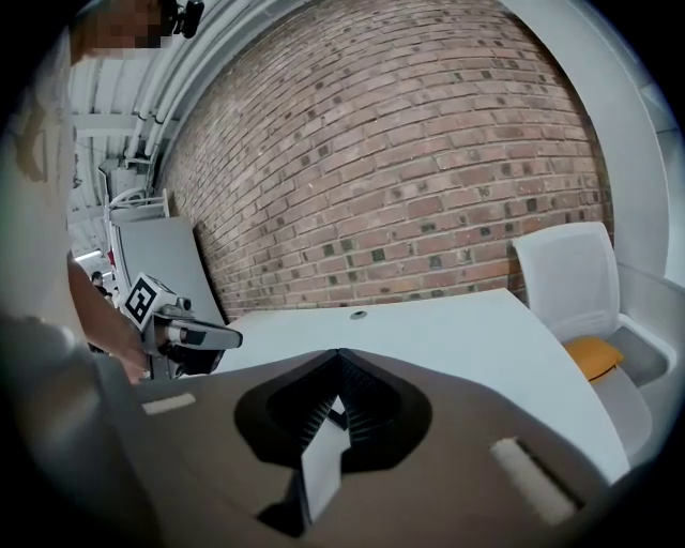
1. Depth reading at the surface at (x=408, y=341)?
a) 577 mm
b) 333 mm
b) 333 mm
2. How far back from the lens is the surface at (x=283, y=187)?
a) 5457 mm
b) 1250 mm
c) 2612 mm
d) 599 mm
d) 599 mm
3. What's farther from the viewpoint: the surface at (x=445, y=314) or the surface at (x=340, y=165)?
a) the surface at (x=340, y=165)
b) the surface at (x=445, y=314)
a) the surface at (x=340, y=165)
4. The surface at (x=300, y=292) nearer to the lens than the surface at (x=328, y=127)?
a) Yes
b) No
b) No
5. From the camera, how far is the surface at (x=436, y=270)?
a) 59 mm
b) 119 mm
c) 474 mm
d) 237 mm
c) 474 mm
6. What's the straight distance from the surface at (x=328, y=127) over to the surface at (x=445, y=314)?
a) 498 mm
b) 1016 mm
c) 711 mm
c) 711 mm
